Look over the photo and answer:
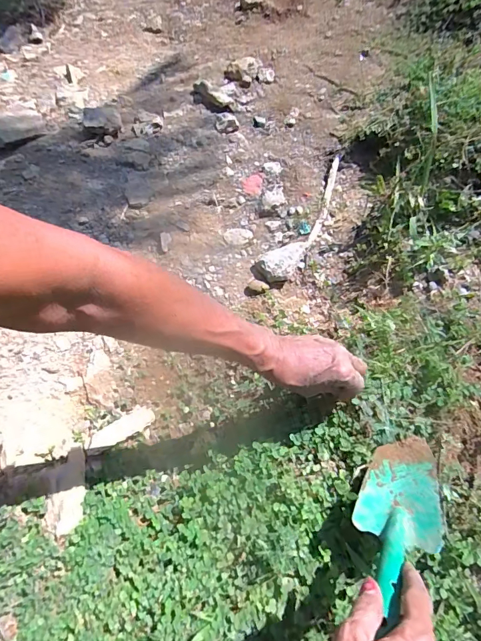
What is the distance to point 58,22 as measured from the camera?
129.1 cm

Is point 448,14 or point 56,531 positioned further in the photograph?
point 448,14

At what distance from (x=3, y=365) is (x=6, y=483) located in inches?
7.71

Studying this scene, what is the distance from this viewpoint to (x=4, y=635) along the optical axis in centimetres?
39.3

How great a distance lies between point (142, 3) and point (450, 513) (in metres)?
1.640

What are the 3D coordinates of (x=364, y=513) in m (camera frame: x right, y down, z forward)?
(0.117, 0.182, 0.371)

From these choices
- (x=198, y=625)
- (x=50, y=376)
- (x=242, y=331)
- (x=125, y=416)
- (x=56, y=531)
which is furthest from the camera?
(x=50, y=376)

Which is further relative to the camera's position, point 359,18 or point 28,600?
point 359,18

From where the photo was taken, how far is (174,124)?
3.260ft

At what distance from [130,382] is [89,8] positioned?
4.525ft

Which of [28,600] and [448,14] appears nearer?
[28,600]

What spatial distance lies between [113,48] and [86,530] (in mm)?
1323

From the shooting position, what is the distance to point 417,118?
0.766 m

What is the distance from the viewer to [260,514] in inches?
16.21

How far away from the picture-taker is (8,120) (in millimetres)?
952

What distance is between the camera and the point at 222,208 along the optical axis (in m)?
0.848

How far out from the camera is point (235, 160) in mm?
927

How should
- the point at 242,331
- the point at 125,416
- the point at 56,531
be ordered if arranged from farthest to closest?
the point at 125,416 > the point at 56,531 > the point at 242,331

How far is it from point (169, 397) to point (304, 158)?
0.676 meters

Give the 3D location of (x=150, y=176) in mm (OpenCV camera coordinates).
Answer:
(-200, -321, 879)

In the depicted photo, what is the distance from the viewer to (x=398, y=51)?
1.068m

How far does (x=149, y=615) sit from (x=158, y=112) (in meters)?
1.041

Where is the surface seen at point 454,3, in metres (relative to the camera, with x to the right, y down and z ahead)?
(0.562, -0.831, 1.032)
